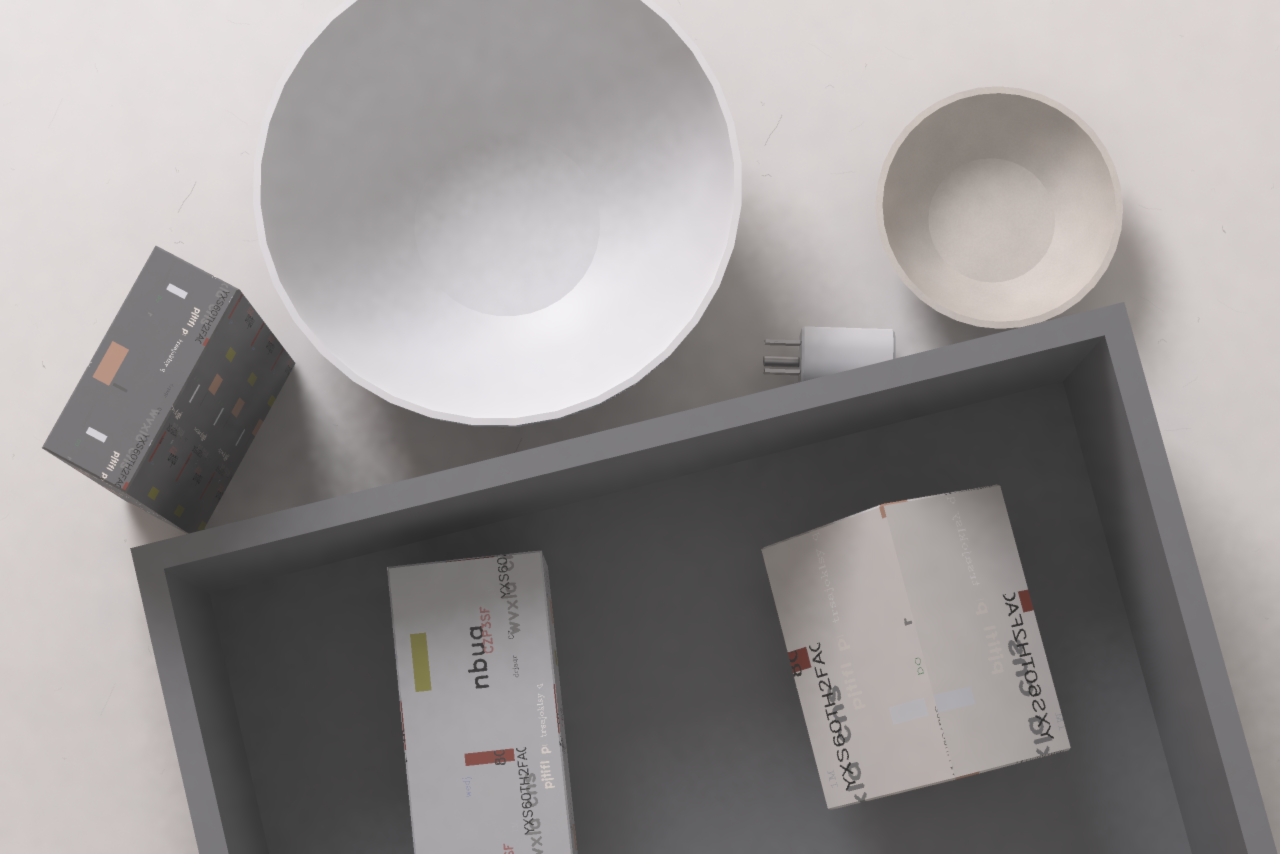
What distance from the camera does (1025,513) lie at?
4.067ft

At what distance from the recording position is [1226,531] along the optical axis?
1241mm

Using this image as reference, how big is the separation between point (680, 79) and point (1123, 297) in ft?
0.712

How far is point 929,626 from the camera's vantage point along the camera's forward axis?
1.136m

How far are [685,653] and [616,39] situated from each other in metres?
0.263

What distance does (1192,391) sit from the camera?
1250 mm

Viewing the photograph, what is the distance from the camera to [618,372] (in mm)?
1207

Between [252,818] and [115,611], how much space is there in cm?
11.3

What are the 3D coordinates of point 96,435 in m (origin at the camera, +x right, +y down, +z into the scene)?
(-0.202, 0.003, 1.074)

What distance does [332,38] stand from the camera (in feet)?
3.937

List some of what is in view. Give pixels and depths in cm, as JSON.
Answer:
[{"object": "charger", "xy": [832, 351], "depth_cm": 122.0}, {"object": "box", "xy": [914, 645], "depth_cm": 113.3}]

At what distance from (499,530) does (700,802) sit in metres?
0.144

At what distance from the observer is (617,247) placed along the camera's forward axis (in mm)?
1253

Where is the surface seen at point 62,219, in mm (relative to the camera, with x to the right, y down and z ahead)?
(-252, -91, 1263)

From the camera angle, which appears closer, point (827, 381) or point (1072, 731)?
point (827, 381)

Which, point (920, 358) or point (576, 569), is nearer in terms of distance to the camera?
point (920, 358)

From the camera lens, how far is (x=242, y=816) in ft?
3.833

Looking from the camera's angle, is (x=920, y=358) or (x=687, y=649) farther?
(x=687, y=649)
